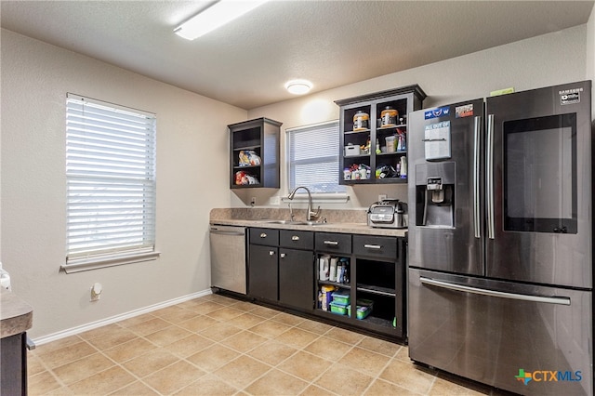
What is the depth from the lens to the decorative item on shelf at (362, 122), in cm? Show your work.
Opposite edges: (361, 110), (361, 130)
Actual size parallel to the image plane ≈ 20.9 cm
Size in pixels = 130 − 110 = 20 px
Focal length ≈ 310 px
Depth = focal length × actual size ÷ size in pixels = 310 × 20.9 ÷ 20 = 323.9 cm
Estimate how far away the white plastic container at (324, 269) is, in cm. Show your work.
Opposite edges: (324, 255), (324, 280)
Actual size parallel to the image plane ≈ 25.3 cm
Size in pixels = 280 − 255 = 25 px
Depth = focal length × actual size ÷ size in pixels = 310 × 25.3 ÷ 25 = 313.7 cm
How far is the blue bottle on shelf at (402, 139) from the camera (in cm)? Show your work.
Opposite edges: (401, 129), (401, 151)
Actual size parallel to the image plane ≈ 20.8 cm
Size in pixels = 151 − 129 = 22 px
Depth = focal length × actual size ÷ size in pixels = 310 × 20.8 ÷ 22 = 293.1 cm
